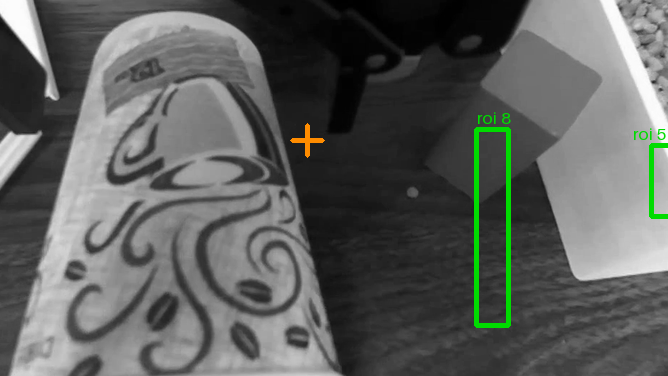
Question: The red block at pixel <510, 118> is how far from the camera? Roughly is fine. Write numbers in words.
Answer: six inches

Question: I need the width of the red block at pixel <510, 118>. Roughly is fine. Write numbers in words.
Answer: one inch

